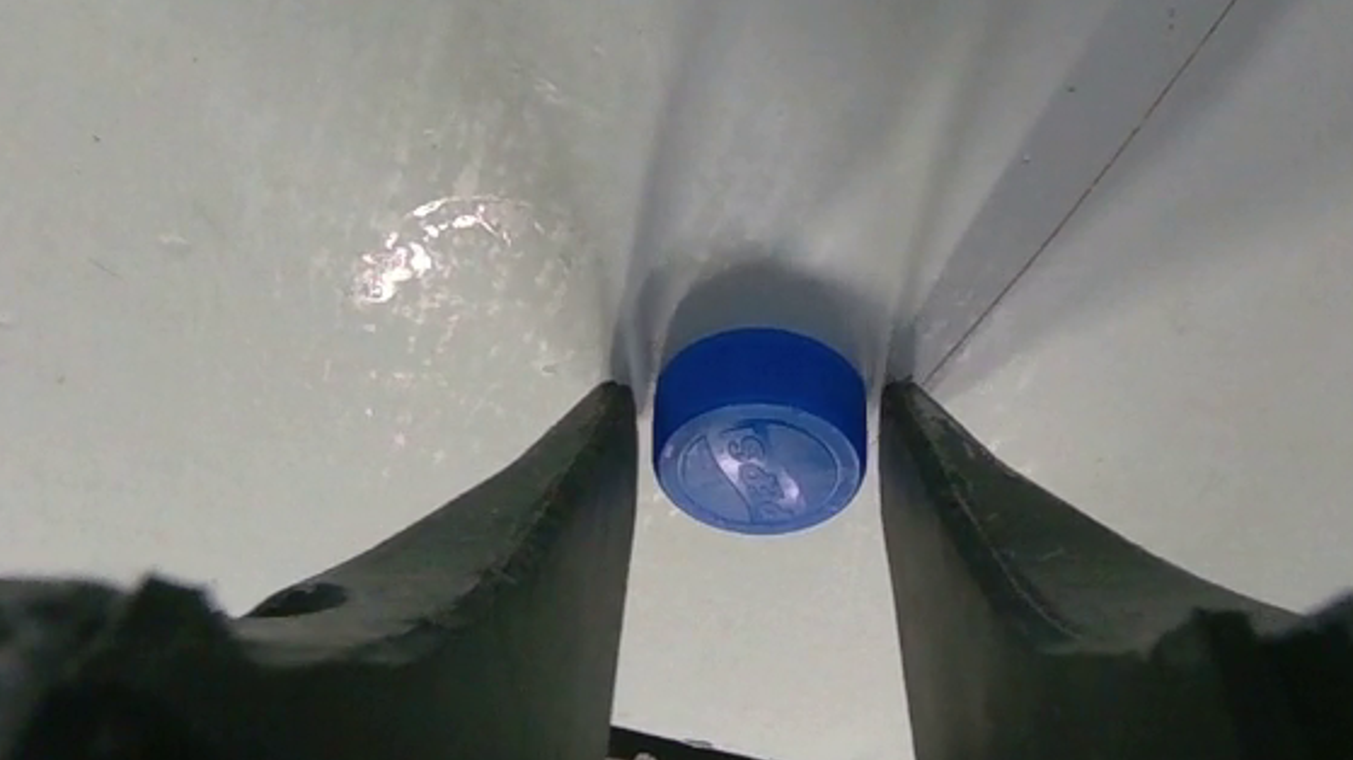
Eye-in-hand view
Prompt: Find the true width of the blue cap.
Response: 1.1 inches.

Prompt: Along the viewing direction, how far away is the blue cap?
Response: 5.2 inches.

